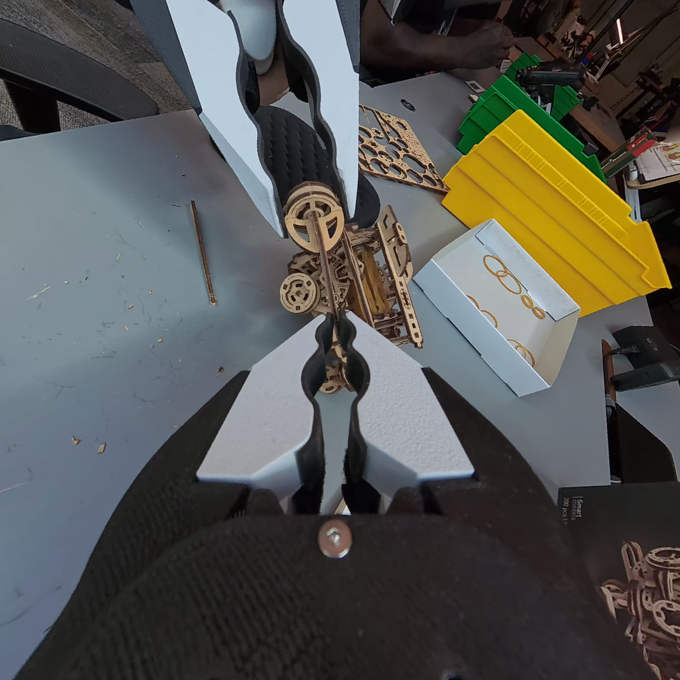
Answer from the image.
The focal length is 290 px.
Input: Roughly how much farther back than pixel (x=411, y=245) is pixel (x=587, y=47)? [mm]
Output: 2627mm
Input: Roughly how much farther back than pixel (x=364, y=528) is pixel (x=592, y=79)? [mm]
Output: 2626mm
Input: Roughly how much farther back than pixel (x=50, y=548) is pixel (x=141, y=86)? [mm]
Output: 1152mm
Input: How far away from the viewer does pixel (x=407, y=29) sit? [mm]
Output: 721mm
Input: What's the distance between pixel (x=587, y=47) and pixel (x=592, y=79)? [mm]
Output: 701mm
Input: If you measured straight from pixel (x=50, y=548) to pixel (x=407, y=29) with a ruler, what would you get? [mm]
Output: 1101mm
